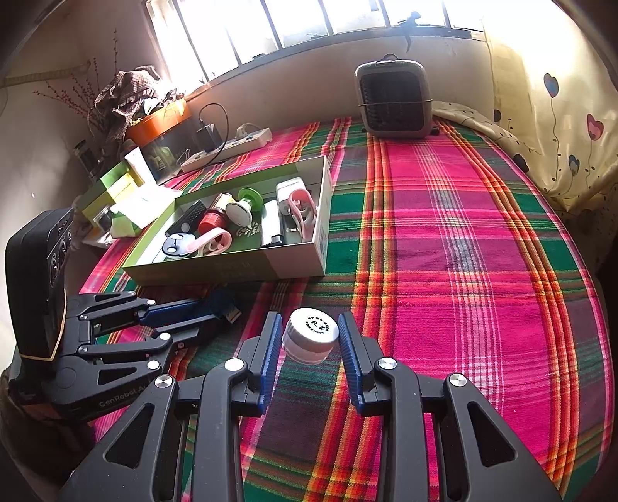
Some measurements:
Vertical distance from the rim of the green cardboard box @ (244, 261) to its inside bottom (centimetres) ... 3.4 cm
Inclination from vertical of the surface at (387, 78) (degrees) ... 7°
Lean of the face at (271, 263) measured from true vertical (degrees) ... 2°
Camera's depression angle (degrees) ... 42°
